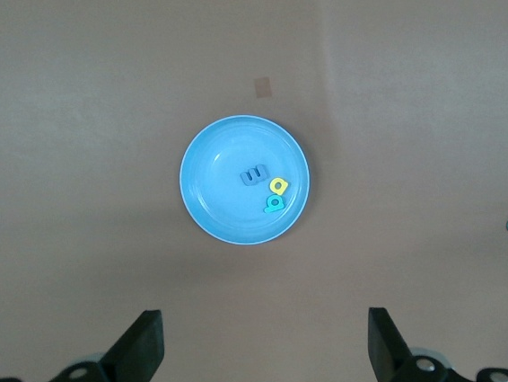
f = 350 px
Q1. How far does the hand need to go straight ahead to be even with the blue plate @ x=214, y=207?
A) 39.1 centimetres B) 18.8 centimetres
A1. A

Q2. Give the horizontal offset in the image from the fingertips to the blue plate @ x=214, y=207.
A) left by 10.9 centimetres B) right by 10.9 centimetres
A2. A

